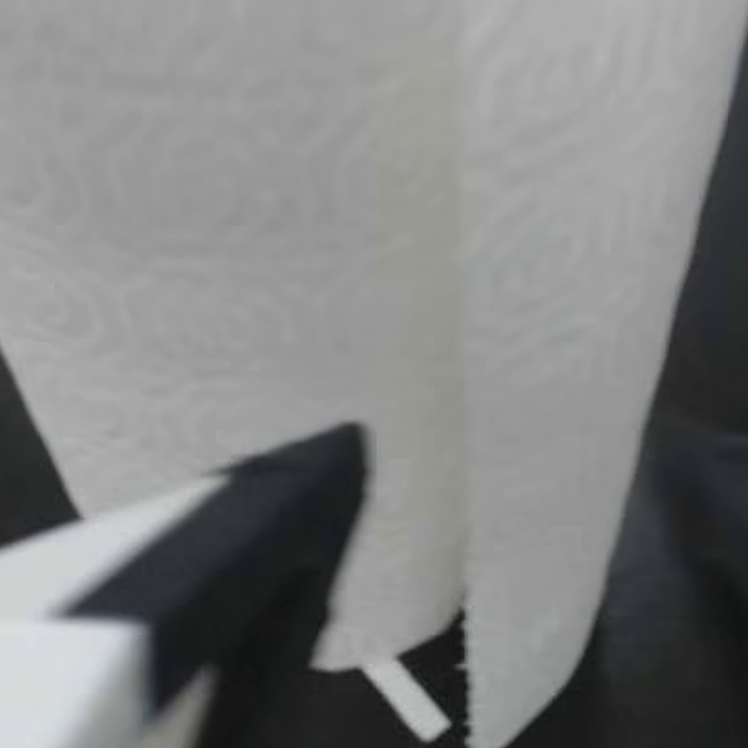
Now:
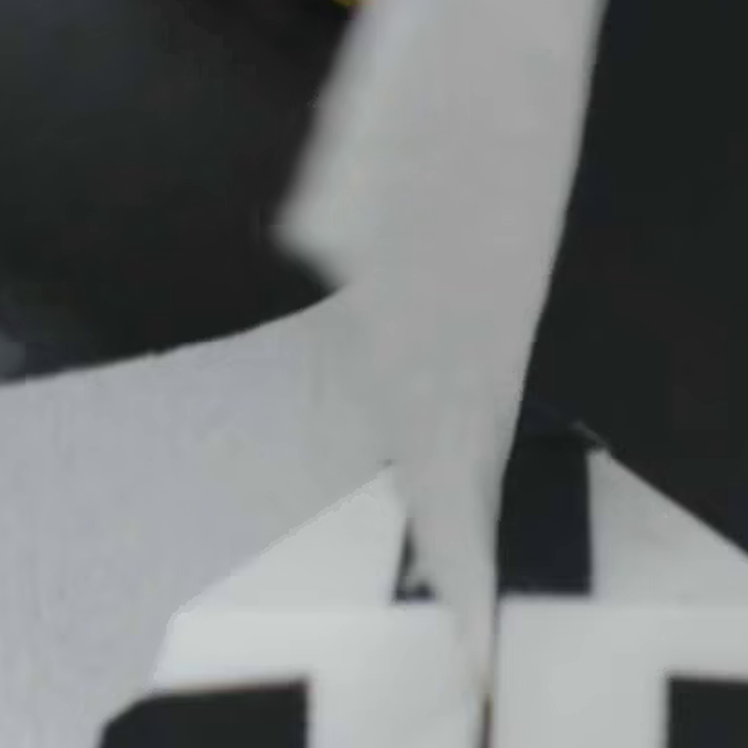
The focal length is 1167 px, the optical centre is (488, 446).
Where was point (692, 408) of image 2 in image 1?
out of view
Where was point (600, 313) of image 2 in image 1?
out of view
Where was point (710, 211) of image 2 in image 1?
out of view
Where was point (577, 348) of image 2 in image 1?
out of view
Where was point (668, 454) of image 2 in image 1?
out of view
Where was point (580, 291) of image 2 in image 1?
out of view
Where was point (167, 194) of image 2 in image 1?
out of view
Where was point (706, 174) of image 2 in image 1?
out of view
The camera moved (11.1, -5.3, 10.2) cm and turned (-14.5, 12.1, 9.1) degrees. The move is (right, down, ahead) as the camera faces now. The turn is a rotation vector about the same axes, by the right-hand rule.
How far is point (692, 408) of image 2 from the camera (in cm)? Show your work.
Same point in image 1: out of view, so can't triangulate
Estimated depth ≈ 29.5 cm
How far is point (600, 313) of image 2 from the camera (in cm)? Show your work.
Same point in image 1: out of view, so can't triangulate
Estimated depth ≈ 30.1 cm
